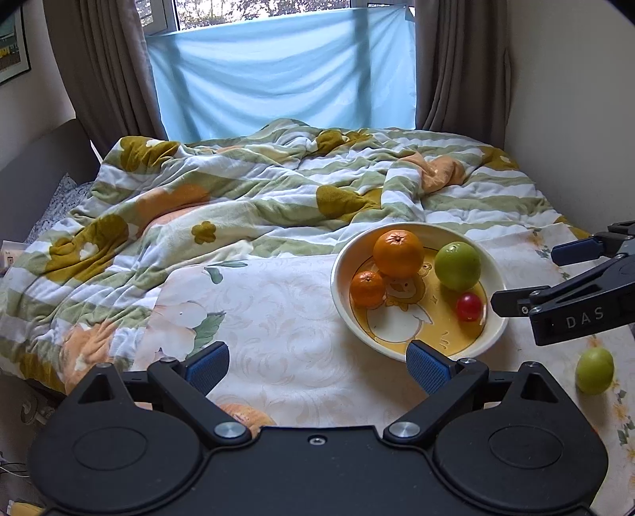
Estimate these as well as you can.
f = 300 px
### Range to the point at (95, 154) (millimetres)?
It's 1123mm away.

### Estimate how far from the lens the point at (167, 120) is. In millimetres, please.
The depth is 1210mm.

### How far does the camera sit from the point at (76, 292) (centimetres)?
Around 60.6cm.

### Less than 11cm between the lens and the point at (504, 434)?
Yes

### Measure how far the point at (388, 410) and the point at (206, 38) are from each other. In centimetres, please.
Somewhere around 154.6cm.

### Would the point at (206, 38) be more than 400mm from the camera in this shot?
Yes

